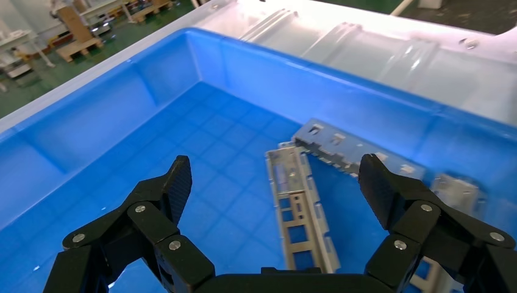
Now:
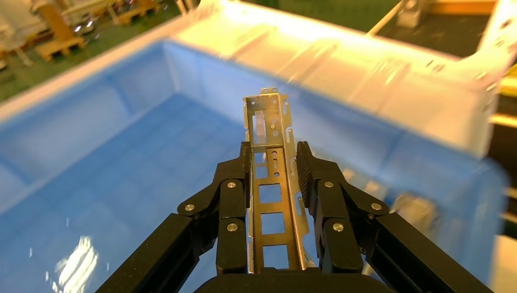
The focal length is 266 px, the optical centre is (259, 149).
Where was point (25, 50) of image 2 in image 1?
[47, 53]
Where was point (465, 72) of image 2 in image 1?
[504, 48]
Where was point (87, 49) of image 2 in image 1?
[105, 49]
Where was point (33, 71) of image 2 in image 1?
[55, 72]
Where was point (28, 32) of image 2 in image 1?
[49, 35]
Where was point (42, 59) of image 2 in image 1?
[64, 60]
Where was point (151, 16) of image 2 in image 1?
[164, 13]
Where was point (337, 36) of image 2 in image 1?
[360, 18]
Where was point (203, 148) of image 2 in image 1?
[230, 134]
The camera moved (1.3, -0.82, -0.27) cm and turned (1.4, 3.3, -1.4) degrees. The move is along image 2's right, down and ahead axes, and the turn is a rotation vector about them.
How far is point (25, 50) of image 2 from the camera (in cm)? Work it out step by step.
In image 1: (47, 53)
Lens distortion: small
With the camera's turn undone = (47, 53) rotated by (-1.4, -3.3, 1.4) degrees = (25, 50)
Shift in x = 25 - 25 = 0 px, too small to triangulate
Depth by eye ≈ 266.4 cm
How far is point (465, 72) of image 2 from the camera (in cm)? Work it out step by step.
In image 1: (504, 48)
Lens distortion: small
With the camera's turn undone = (504, 48) rotated by (-1.4, -3.3, 1.4) degrees = (477, 66)
Shift in x = 477 - 465 = 12 px
Pixels from centre = 477 - 259 = 218 px
Depth = (focal length × move right - pixels from centre × move ahead) / shift = (266 × 1.3 - 218 × (-0.27)) / 12 = (345.8 - (-58.86)) / 12 = 404.66 / 12 = 33.7 cm
